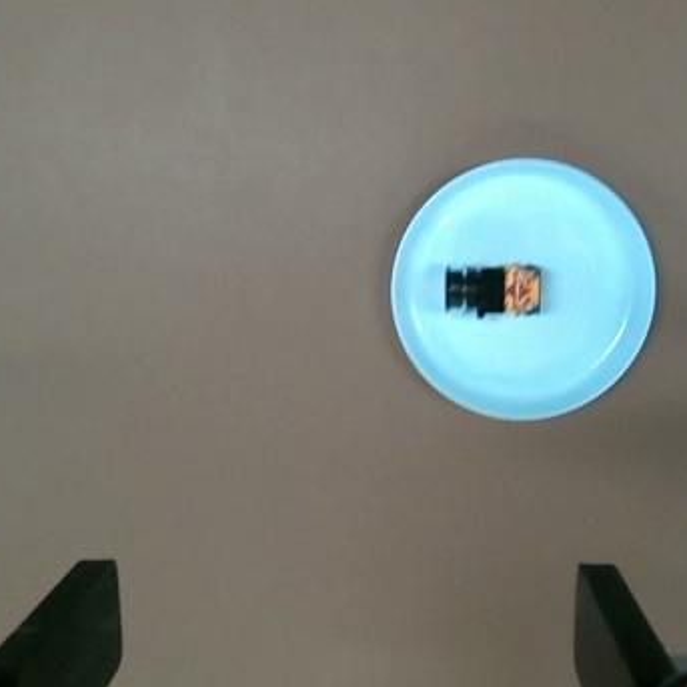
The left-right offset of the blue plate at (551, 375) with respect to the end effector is 0.123 m right.
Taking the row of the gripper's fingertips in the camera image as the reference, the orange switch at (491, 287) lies above it.
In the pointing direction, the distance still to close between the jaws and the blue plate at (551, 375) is 0.406 m.
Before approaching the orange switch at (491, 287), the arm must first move 0.076 m right and 0.046 m up.
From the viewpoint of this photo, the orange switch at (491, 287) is 0.548 m away.
